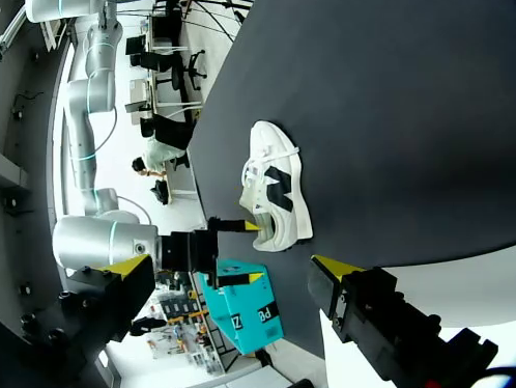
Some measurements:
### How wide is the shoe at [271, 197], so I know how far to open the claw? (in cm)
11.9 cm

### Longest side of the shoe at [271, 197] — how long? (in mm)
283 mm

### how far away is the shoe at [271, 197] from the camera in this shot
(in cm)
42.5 cm

